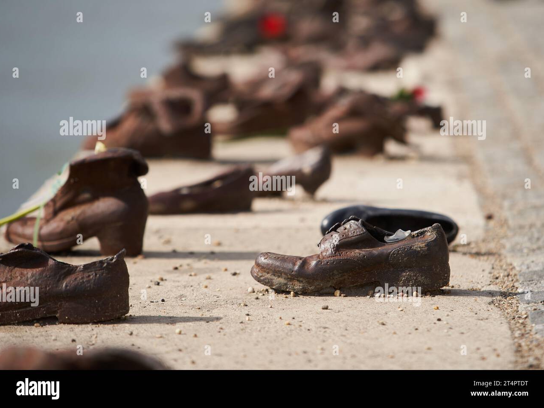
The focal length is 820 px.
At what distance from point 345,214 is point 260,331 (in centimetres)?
128

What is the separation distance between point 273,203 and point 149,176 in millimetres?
1481

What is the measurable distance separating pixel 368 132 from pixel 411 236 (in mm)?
3938

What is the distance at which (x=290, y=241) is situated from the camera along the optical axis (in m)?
4.80

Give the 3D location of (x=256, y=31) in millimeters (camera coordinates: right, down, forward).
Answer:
(-301, -3373, 15969)

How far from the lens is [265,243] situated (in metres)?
4.79

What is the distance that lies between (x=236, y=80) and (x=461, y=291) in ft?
28.5

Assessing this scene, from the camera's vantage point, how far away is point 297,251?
4539 millimetres

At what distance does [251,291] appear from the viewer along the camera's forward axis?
3.76 metres

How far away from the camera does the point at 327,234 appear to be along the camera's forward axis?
3.64 metres

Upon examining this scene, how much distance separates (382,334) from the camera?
314 centimetres

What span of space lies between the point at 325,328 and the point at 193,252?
1.59 meters

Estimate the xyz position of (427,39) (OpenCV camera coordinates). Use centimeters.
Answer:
(303, -320, 1584)

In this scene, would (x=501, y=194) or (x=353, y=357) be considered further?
(x=501, y=194)

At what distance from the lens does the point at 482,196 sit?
598cm

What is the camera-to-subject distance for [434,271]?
11.7ft

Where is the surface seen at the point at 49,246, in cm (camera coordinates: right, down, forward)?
(-123, 23, 450)

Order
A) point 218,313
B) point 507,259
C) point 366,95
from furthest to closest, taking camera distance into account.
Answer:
point 366,95, point 507,259, point 218,313

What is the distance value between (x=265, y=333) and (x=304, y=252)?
1.39 meters

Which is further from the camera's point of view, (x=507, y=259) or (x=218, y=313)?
(x=507, y=259)

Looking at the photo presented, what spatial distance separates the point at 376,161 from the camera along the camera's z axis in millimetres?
7484

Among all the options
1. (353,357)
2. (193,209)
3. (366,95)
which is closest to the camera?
(353,357)

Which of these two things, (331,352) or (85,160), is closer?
(331,352)
